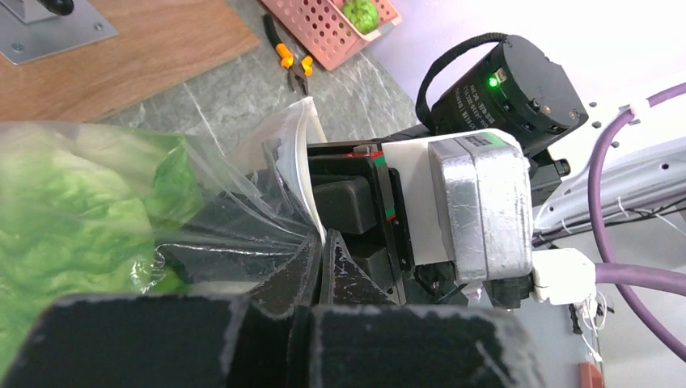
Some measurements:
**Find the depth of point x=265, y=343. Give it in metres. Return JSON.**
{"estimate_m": 0.045}

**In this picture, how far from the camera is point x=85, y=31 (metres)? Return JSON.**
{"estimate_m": 0.330}

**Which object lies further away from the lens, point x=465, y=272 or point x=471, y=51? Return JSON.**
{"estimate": "point x=471, y=51"}

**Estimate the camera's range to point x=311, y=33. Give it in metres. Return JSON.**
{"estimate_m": 0.526}

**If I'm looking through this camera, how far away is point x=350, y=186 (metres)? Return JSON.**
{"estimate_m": 0.138}

